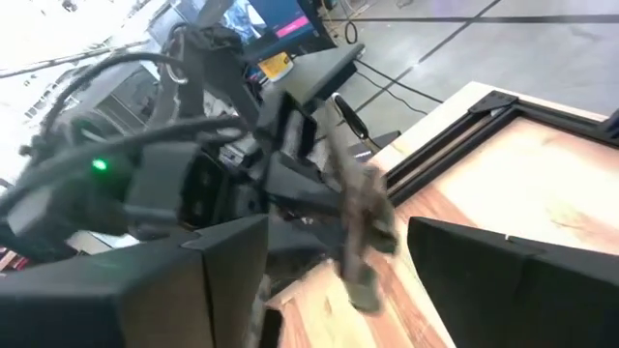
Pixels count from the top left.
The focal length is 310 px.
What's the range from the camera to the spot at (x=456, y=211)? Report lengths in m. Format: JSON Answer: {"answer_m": 0.484}
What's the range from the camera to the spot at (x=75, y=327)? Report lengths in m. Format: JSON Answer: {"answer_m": 0.037}
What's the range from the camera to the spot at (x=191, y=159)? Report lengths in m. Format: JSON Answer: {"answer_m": 0.167}
